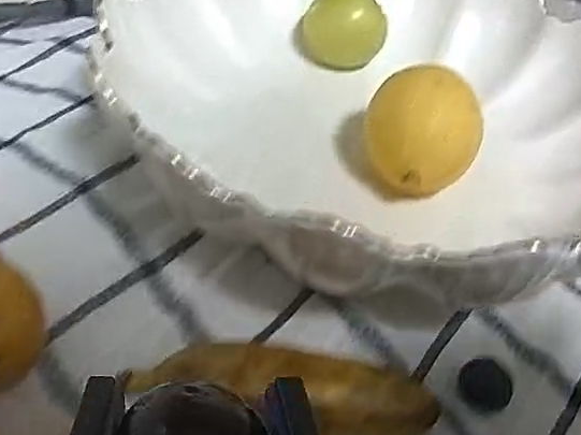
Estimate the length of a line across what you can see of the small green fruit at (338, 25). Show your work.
Physical size: about 4.8 cm
Opposite edges: (313, 0), (372, 59)
Apparent size = sqrt((372 - 313)^2 + (59 - 0)^2) = 83 px
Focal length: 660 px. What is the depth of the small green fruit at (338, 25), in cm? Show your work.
Depth = focal length * physical size / apparent size = 660 * 4.8 / 83 = 38.2 cm
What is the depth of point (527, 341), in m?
0.24
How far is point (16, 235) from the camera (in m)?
0.28
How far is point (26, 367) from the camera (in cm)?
21.4
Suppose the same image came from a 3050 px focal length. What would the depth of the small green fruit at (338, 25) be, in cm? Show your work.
Depth = focal length * physical size / apparent size = 3050 * 4.8 / 83 = 176.4 cm
